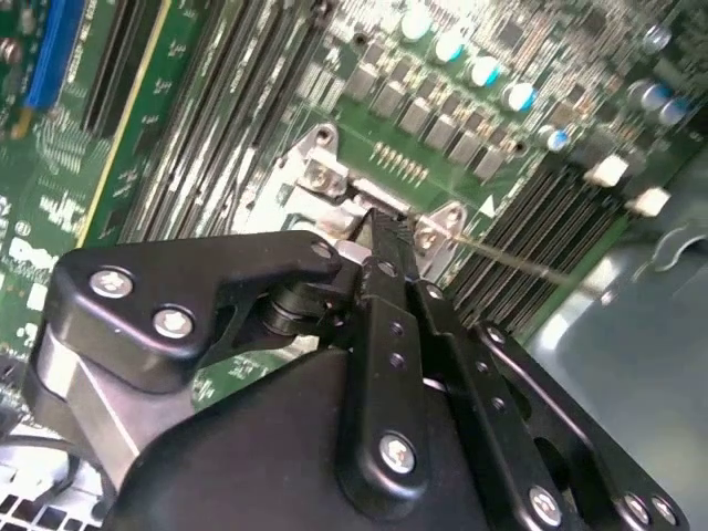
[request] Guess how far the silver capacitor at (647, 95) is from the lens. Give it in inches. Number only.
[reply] 5.6
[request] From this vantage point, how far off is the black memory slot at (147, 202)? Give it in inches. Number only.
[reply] 6.3
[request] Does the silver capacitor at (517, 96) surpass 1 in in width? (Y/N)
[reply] N.
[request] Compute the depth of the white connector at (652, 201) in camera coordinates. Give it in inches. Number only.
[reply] 5.8
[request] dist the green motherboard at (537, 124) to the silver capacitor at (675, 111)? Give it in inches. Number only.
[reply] 1.7
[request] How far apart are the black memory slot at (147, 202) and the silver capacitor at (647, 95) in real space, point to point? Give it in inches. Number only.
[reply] 6.9
